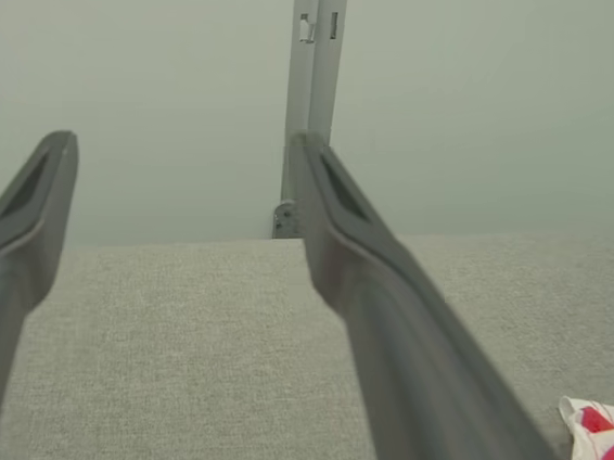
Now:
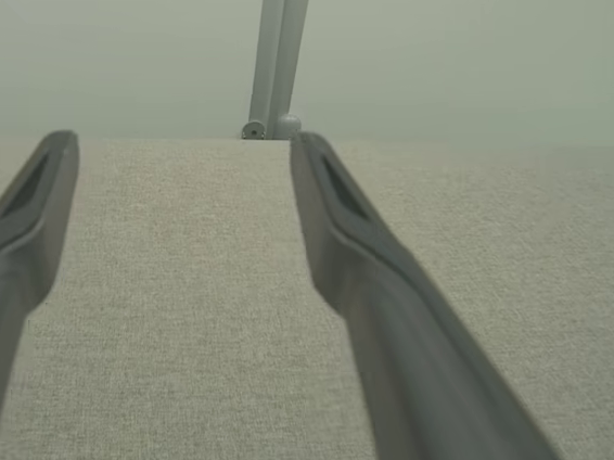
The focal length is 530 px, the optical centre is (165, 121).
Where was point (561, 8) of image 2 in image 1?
[613, 63]
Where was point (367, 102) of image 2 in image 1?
[409, 175]
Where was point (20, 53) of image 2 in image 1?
[27, 142]
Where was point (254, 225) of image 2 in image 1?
[323, 377]
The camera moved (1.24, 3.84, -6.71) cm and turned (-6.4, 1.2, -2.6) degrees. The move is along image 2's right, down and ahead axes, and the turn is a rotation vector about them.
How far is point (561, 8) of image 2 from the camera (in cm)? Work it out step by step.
Match in image 1: (613, 63)
Lens distortion: too large to triangulate
Estimated depth ≈ 77.8 cm
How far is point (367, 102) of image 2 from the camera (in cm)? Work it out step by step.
Match in image 1: (409, 175)
Lens distortion: small
Corrected for the turn = (409, 175) rotated by (6.4, -1.2, 2.6) degrees = (393, 126)
Parallax in x = 393 - 367 = 26 px
Pixels from centre = 393 - 165 = 228 px
Depth = (focal length × move right - pixels from centre × move ahead) / parallax = (530 × 1.24 - 228 × (-6.71)) / 26 = (657.2 - (-1529.88)) / 26 = 2187.08 / 26 = 84.1 cm
